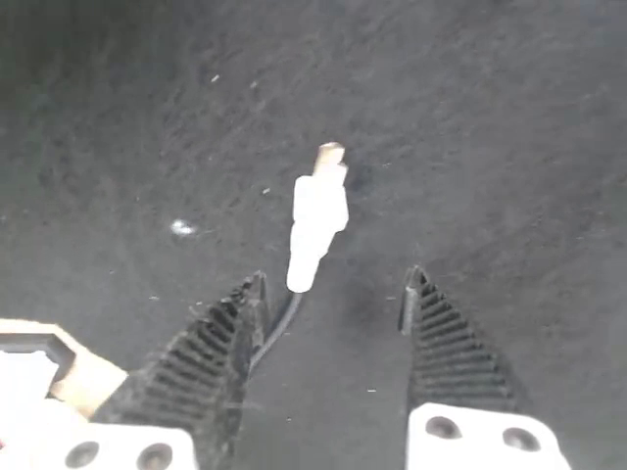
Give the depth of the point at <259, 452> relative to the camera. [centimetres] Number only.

19.8

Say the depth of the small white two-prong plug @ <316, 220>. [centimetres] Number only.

14.0

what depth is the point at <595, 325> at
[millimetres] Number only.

176

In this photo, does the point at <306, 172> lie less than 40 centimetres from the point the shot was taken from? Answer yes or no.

yes

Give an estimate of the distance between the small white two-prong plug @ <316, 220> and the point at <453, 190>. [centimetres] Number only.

4.7

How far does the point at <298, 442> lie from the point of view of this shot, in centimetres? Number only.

19.7

